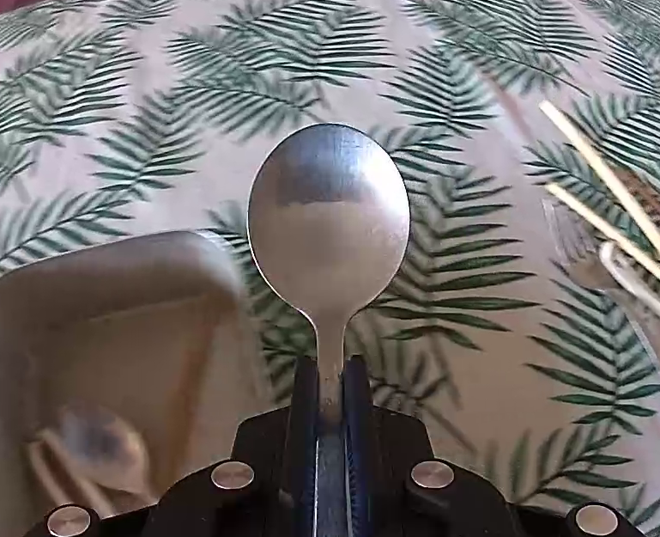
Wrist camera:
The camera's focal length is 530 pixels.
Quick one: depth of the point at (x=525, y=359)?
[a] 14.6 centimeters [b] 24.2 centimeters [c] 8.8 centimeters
[b] 24.2 centimeters
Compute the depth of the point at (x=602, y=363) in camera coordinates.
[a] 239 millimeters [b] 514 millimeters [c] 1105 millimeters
[a] 239 millimeters
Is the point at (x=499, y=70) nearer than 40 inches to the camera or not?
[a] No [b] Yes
[b] Yes
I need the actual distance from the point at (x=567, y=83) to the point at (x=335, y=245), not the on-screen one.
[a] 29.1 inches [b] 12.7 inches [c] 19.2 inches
[b] 12.7 inches
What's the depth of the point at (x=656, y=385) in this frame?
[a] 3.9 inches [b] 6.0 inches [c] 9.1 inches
[c] 9.1 inches
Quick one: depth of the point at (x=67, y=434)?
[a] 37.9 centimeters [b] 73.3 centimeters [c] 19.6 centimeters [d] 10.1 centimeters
[c] 19.6 centimeters
